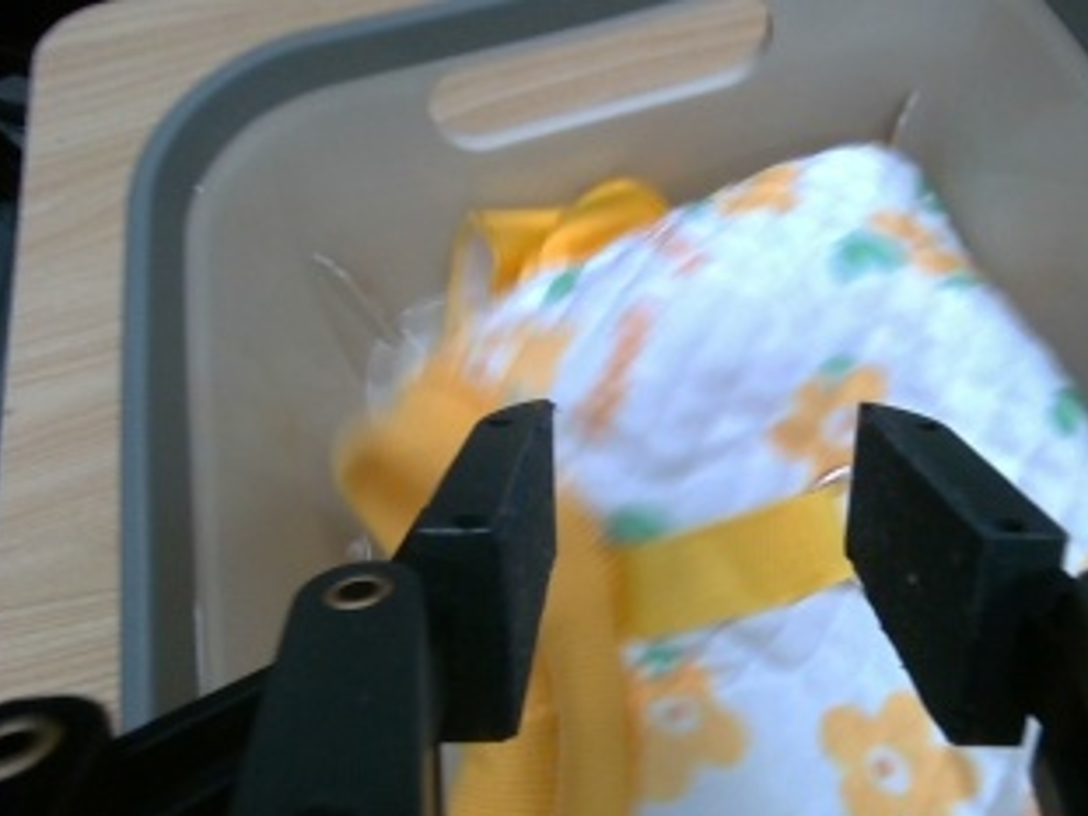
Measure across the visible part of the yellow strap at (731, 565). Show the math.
Actual size ~ 1.9 cm
Endpoints: (719, 523), (745, 614)
Size in the image = sqrt((745 - 719)**2 + (614 - 523)**2) = 95 px
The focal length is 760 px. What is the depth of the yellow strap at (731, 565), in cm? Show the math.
Depth = focal length * actual size / size in the image = 760 * 1.9 / 95 = 15.2 cm
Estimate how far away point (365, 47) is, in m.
0.16
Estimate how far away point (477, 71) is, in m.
0.18
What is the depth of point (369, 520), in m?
0.16
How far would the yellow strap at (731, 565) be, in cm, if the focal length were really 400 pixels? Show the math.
Depth = focal length * actual size / size in the image = 400 * 1.9 / 95 = 8.0 cm
